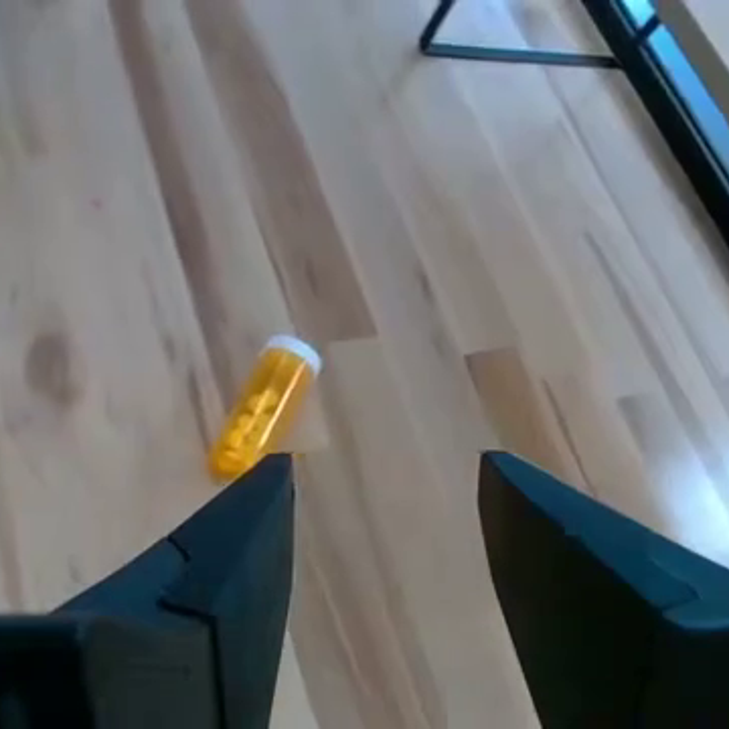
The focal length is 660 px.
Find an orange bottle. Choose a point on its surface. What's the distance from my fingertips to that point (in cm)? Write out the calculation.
Where the fingertips would meet: at (398, 478), depth ≈ 10.9 cm
Orange bottle: at (288, 367), depth ≈ 28.2 cm
Forward = object depth - fingertip depth = 28.2 - 10.9 = 17.3 cm
Right of the fingertips ≈ -3.0 cm
Down from the fingertips ≈ -1.8 cm
Total distance = √(forward² + right² + down²) = √(17.3² + (-3.0)² + (-1.8)²) = 17.7 cm
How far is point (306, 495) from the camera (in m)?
0.281
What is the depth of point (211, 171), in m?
0.336
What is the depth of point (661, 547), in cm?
7.2
